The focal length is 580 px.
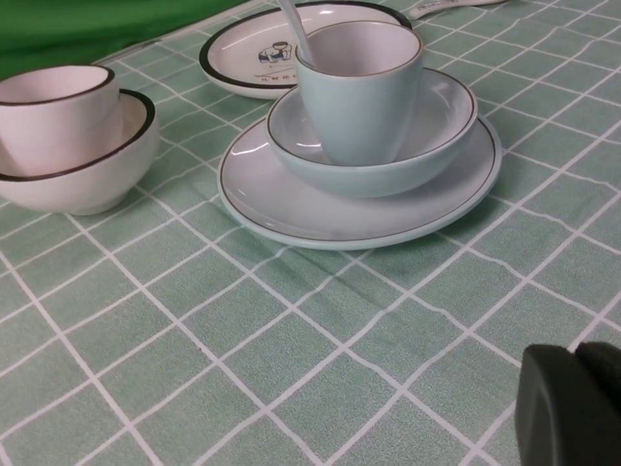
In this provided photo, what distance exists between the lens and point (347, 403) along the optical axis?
256 millimetres

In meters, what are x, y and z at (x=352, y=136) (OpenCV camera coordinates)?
(0.024, -0.056, 0.340)

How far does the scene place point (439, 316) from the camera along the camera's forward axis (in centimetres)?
28.7

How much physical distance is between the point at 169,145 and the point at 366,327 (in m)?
0.242

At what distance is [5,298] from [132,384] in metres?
0.114

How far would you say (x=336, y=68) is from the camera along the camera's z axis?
36.3 centimetres

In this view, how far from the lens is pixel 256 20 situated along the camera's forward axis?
1.919 feet

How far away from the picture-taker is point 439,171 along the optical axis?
32.8cm

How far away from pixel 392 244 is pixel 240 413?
0.129 metres

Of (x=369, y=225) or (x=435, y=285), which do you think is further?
(x=369, y=225)

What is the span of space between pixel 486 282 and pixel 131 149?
0.726 ft

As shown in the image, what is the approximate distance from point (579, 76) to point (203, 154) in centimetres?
29.9

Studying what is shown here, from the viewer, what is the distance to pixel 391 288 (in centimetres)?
30.6

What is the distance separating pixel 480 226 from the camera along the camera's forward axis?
33.5 centimetres

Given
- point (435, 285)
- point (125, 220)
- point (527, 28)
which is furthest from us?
point (527, 28)

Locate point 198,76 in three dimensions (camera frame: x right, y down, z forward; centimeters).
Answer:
(-10.3, -14.4, 54.9)

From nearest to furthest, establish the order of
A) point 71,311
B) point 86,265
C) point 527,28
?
point 71,311, point 86,265, point 527,28

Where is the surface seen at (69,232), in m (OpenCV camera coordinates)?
(-0.155, -0.001, 0.386)

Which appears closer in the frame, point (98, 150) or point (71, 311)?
point (71, 311)

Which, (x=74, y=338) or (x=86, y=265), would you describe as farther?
(x=86, y=265)

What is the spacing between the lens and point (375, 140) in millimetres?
341

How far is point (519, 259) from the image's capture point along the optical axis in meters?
0.310

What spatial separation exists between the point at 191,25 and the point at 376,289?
0.466 metres
